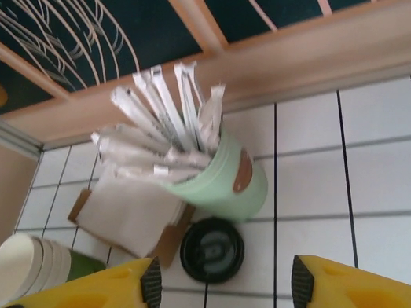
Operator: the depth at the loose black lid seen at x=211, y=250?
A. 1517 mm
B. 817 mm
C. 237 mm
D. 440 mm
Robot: D.
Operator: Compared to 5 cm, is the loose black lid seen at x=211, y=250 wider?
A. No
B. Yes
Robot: B.
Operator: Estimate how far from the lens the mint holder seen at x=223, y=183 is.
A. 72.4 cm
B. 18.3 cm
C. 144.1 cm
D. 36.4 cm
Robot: D.
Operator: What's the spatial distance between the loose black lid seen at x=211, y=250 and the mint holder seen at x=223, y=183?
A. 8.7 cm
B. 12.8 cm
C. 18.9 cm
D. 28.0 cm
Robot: B.
